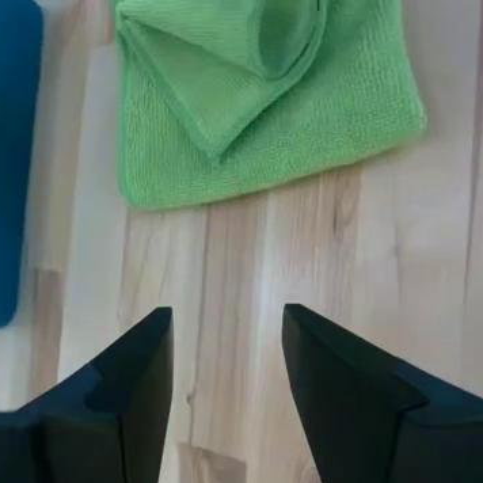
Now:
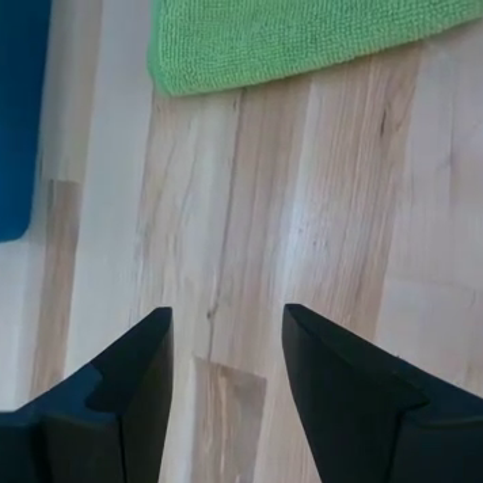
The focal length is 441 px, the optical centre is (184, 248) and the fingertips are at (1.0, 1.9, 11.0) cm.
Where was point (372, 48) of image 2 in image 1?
[318, 169]
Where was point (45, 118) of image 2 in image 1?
[30, 213]
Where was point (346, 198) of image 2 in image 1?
[308, 288]
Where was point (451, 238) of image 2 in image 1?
[403, 320]
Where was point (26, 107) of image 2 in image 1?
[12, 204]
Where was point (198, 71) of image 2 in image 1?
[165, 192]
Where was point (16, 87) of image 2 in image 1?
[4, 187]
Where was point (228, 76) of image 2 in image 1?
[192, 196]
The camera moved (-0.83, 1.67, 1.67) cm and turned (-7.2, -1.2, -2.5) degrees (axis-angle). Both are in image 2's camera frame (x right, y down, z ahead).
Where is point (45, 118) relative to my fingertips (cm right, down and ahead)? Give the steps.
In image 1: (30, 213)
Lens distortion: small
With the camera's turn undone = (30, 213) rotated by (7.2, 1.2, 2.5) degrees = (40, 150)
Parallax in y = 150 - 118 = 32 px
Pixels from centre = 150 - 248 = -98 px
Depth = (focal length * move down - pixels from centre * move ahead) / parallax = (441 * 1.67 - (-98) * 1.67) / 32 = (736.47 - (-163.66)) / 32 = 900.13 / 32 = 28.1 cm
Right of the camera = (x - centre x) * depth / focal length = (45 - 184) * 28.1 / 441 = -8.9 cm
Down from the camera = (y - centre y) * depth / focal length = (118 - 248) * 28.1 / 441 = -8.3 cm
From the fingertips = (right, down, depth) - fingertips = (-8.9, -8.3, 28.1) - (1.0, 1.9, 11.0) = (-9.9, -10.2, 17.1) cm
Between the fingers? no
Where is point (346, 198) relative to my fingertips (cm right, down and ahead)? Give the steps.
In image 1: (308, 288)
Lens distortion: small
With the camera's turn undone = (308, 288) rotated by (7.2, 1.2, 2.5) degrees = (317, 238)
Parallax in y = 238 - 198 = 40 px
Pixels from centre = 238 - 248 = -10 px
Depth = (focal length * move down - pixels from centre * move ahead) / parallax = (441 * 1.67 - (-10) * 1.67) / 40 = (736.47 - (-16.7)) / 40 = 753.17 / 40 = 18.8 cm
Right of the camera = (x - centre x) * depth / focal length = (346 - 184) * 18.8 / 441 = 6.9 cm
Down from the camera = (y - centre y) * depth / focal length = (198 - 248) * 18.8 / 441 = -2.1 cm
From the fingertips = (right, down, depth) - fingertips = (6.9, -2.1, 18.8) - (1.0, 1.9, 11.0) = (5.9, -4.0, 7.8) cm
Between the fingers? no
